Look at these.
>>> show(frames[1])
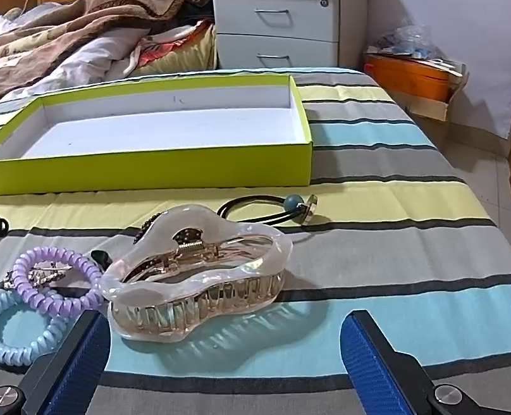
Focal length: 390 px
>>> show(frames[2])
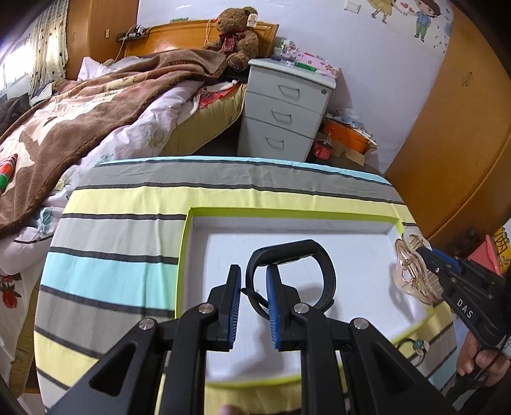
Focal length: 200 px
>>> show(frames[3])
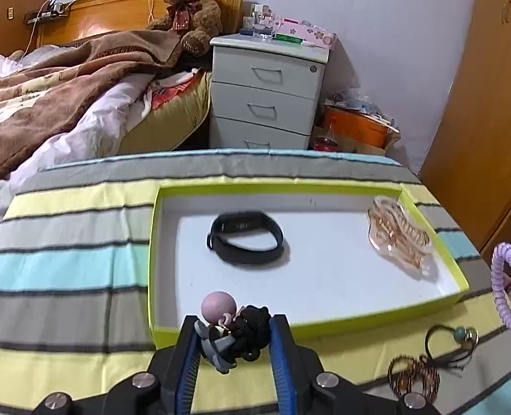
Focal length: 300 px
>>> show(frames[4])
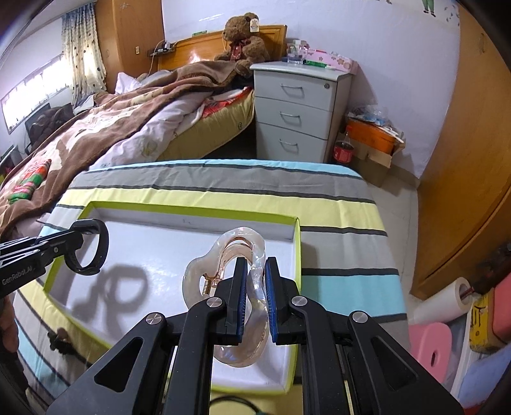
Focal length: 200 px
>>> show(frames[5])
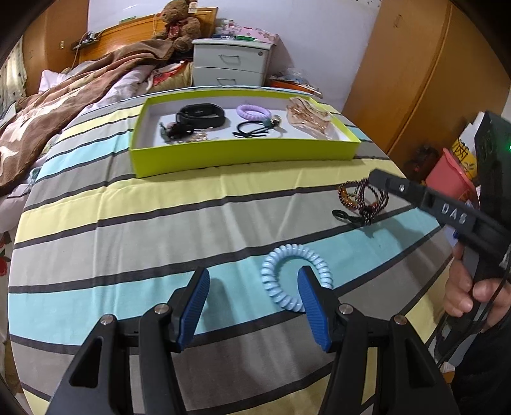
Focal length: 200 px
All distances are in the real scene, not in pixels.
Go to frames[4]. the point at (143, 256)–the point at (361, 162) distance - 42.5 in.
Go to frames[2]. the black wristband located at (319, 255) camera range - 5.2 in.
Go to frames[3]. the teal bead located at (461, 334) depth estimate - 8.0 in.
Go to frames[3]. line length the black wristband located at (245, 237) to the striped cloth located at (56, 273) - 6.9 in.
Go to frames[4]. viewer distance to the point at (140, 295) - 6.2 in.
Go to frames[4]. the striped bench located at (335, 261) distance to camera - 7.2 in.
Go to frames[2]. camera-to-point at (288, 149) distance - 37.8 in.
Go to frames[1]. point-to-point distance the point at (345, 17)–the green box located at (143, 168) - 38.6 in.
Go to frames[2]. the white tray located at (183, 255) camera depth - 6.1 in.
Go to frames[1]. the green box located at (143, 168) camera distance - 10.2 in.
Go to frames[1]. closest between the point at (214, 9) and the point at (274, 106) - The point at (274, 106).
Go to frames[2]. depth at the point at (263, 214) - 7.7 in.
